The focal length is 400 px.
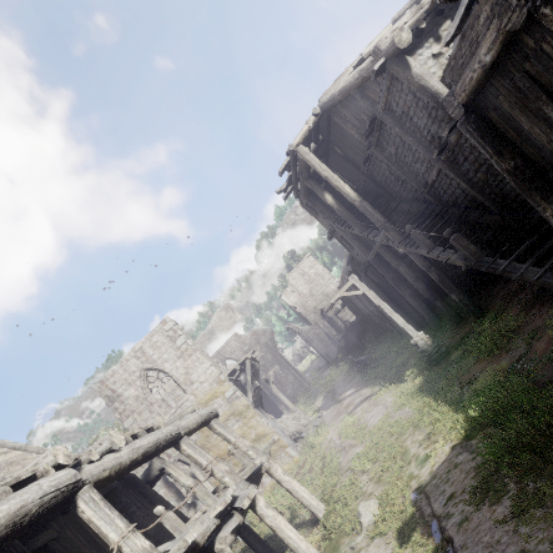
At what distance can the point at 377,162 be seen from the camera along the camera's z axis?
18.4 m

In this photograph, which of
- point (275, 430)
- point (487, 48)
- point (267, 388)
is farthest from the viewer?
point (267, 388)

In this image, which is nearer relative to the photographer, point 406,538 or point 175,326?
point 406,538

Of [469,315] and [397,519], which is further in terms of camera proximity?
[469,315]

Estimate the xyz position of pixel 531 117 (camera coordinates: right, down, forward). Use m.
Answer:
(4.49, -2.75, 7.65)

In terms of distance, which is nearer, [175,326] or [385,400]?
[385,400]

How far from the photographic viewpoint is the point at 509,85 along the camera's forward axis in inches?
296

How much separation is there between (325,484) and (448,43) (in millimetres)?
12401

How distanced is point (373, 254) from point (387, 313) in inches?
180

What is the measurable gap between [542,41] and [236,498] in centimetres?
1018

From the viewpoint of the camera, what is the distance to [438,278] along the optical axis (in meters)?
16.2

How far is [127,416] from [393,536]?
1871cm

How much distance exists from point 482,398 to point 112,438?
7.77 metres

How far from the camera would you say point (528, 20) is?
644 centimetres

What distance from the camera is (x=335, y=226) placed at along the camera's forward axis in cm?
2197

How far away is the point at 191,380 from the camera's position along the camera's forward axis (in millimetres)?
22380

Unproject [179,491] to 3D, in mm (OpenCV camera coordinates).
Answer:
(-5686, 12553, 21826)

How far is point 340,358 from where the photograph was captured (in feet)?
138

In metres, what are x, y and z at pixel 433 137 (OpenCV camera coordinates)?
(5.16, -4.47, 14.03)

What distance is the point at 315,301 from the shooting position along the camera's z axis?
47.6 metres

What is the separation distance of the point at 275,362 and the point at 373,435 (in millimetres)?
32838

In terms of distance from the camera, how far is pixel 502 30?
22.2ft

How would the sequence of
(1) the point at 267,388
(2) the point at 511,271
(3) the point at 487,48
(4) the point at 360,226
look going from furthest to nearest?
(1) the point at 267,388 > (4) the point at 360,226 > (2) the point at 511,271 > (3) the point at 487,48
